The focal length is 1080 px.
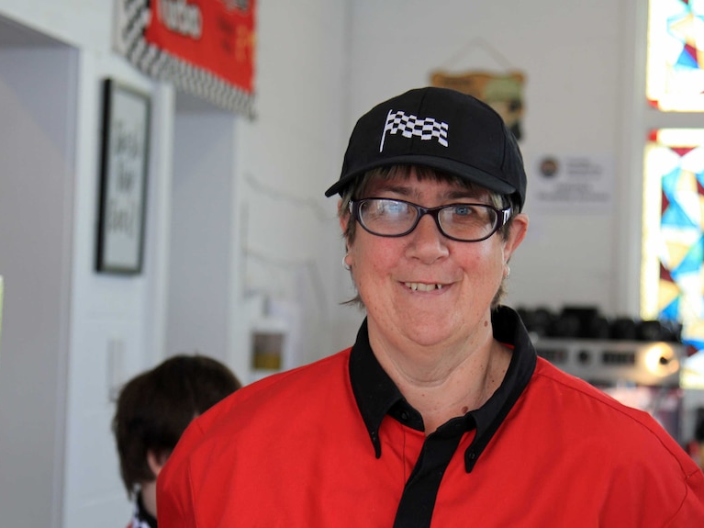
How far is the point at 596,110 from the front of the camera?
5798 millimetres

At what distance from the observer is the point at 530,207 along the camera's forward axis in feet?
19.1

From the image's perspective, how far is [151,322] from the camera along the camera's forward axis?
12.2ft

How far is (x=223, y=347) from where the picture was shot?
14.5 feet

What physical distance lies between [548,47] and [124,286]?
3176 mm

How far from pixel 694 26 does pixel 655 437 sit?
4.95 meters

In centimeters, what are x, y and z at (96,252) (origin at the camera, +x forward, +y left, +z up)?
(332, 78, 4)

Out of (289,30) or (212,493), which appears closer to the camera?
(212,493)

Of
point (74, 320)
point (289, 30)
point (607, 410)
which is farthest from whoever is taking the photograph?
point (289, 30)

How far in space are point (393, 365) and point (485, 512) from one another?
247mm

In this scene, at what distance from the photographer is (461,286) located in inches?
54.8

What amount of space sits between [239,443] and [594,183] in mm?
4636

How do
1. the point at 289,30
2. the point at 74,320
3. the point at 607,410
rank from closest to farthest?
1. the point at 607,410
2. the point at 74,320
3. the point at 289,30

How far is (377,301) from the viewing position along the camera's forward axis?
1416 millimetres

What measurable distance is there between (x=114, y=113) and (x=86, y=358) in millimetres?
764

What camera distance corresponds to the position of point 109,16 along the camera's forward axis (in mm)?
3389

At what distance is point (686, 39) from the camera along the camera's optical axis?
19.1 ft

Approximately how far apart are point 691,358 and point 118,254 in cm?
352

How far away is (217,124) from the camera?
4.47m

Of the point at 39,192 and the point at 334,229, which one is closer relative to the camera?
the point at 39,192

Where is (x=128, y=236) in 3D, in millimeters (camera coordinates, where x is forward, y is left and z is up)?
(3531, 731, 90)

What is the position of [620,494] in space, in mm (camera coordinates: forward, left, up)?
(1304, -325, -279)

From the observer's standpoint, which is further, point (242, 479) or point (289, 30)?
point (289, 30)
